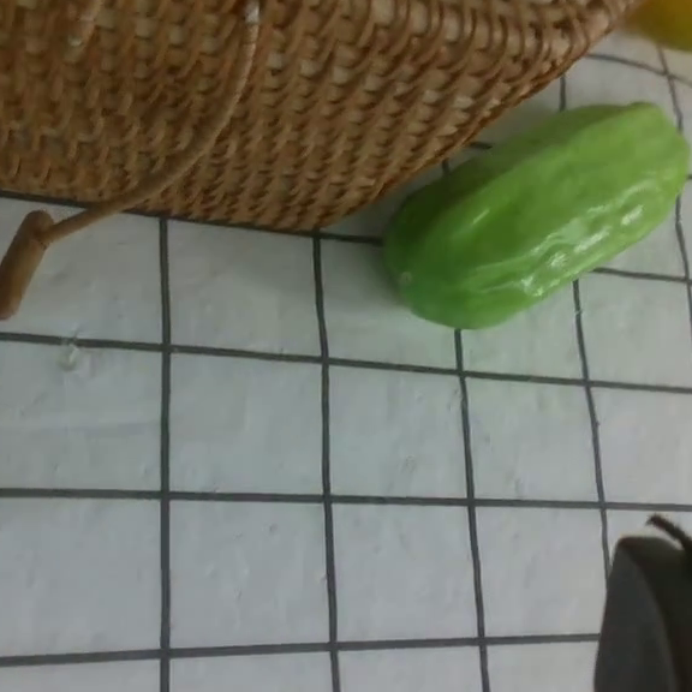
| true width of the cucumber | 1.8 inches |
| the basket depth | 8.4 inches |
